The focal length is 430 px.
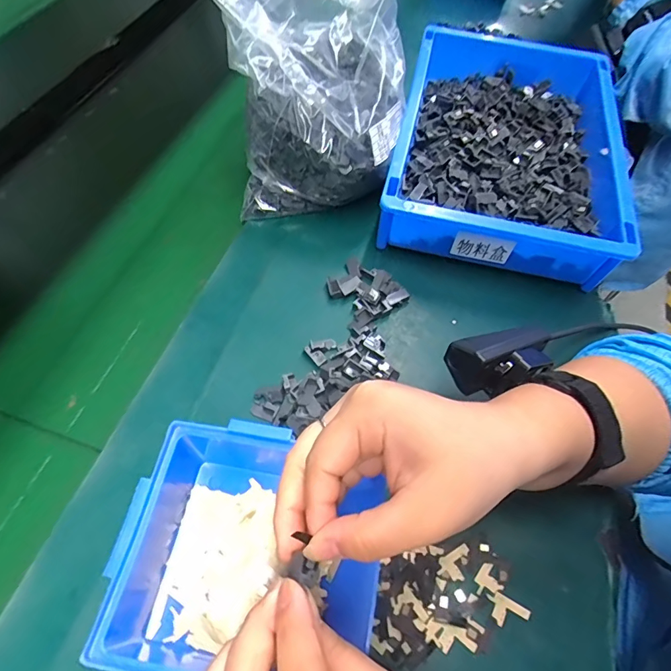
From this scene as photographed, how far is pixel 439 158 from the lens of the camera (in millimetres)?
436

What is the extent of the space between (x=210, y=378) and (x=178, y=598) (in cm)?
14.9

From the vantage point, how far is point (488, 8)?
0.705 meters

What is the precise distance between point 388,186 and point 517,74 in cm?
27.1

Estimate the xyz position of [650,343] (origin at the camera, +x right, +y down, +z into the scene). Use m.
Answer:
(0.214, 0.005, 0.294)

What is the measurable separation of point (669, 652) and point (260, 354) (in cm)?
38.7

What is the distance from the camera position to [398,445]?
186 millimetres

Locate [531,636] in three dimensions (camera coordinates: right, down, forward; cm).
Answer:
(12.1, 18.6, 26.7)

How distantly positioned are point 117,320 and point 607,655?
1.409 feet

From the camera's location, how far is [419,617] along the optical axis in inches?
10.48

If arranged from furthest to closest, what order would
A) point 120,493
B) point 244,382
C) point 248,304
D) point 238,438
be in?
point 248,304
point 244,382
point 120,493
point 238,438

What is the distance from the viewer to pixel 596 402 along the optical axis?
24.1 cm

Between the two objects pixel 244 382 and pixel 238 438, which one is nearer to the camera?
pixel 238 438

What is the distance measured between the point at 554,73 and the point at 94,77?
0.583 metres

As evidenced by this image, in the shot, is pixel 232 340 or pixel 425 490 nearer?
pixel 425 490

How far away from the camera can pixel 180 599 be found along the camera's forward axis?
0.264 metres

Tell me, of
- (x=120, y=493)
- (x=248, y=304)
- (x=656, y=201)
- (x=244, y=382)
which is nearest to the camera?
(x=120, y=493)

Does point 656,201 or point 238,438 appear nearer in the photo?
point 238,438

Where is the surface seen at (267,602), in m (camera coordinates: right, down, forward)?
(-0.029, 0.112, 0.181)

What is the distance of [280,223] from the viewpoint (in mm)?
438

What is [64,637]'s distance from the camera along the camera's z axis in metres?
0.254

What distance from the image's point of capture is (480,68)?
0.524 meters

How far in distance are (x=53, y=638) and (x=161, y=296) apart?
0.831 feet
